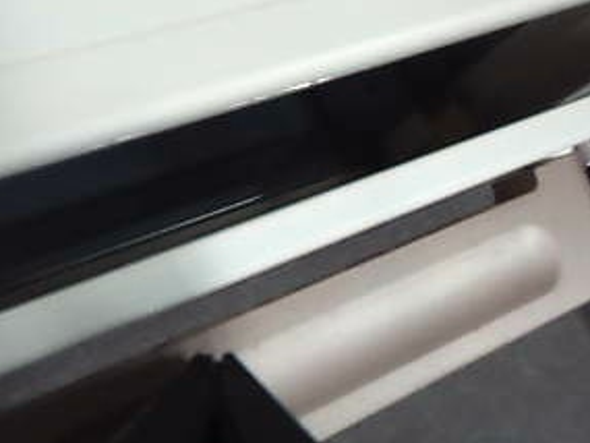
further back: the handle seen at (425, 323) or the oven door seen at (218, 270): the handle
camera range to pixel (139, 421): 10.9 centimetres
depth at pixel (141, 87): 12.3 centimetres
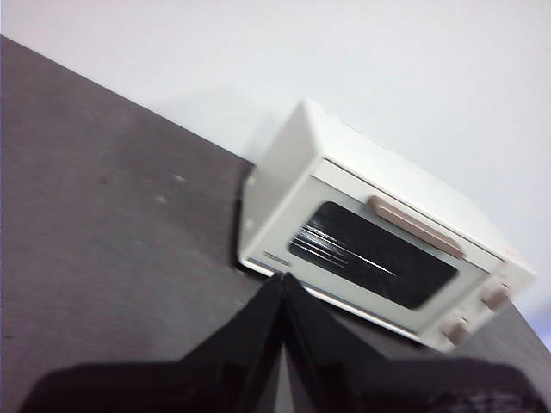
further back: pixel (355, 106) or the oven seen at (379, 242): pixel (355, 106)
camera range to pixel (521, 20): 69.3 centimetres
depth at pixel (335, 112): 76.1 centimetres
